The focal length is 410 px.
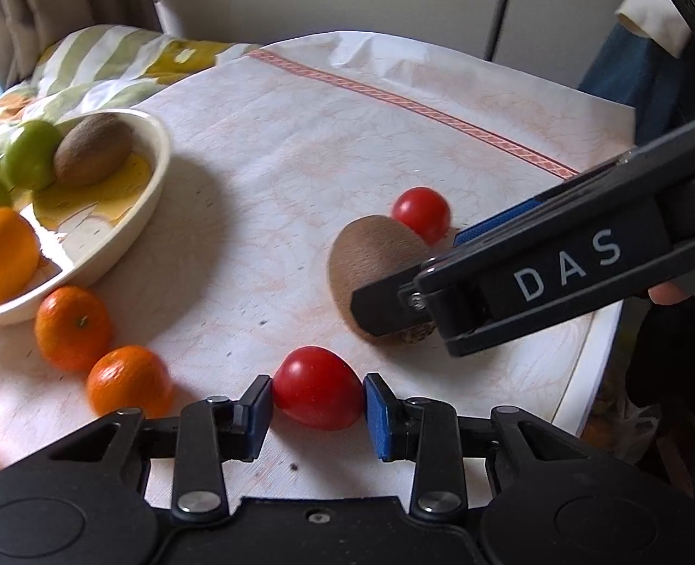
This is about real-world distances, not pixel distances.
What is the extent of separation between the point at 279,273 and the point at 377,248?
5.9 cm

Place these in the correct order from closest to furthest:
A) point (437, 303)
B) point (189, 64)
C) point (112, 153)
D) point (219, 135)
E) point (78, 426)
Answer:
point (437, 303)
point (78, 426)
point (112, 153)
point (219, 135)
point (189, 64)

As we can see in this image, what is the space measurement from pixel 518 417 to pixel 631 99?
38.1 centimetres

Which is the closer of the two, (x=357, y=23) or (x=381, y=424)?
(x=381, y=424)

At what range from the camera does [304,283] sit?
0.201 metres

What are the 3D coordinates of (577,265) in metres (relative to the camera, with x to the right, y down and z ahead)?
(0.042, -0.003, 0.066)

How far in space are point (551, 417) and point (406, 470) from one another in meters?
0.069

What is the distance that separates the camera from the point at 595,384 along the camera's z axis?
0.512 ft

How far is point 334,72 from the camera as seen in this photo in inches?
13.96

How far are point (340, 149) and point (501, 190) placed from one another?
0.113 m

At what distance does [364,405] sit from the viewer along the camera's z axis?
0.142 metres

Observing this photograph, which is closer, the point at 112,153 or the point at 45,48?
the point at 112,153

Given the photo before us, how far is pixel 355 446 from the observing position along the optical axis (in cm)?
15.1

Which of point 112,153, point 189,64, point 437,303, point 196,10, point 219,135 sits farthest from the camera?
point 196,10

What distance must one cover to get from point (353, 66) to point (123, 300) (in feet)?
0.986

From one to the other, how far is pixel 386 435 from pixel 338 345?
0.078 metres

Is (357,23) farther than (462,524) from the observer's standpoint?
Yes

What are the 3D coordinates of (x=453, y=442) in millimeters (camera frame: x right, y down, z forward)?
(24, 35, 83)

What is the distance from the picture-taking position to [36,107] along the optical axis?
698mm

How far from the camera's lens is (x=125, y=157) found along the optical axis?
24.1 cm

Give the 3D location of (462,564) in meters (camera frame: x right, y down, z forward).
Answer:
(0.018, 0.041, 0.047)

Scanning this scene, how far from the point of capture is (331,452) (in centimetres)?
14.9

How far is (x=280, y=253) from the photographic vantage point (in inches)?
8.39
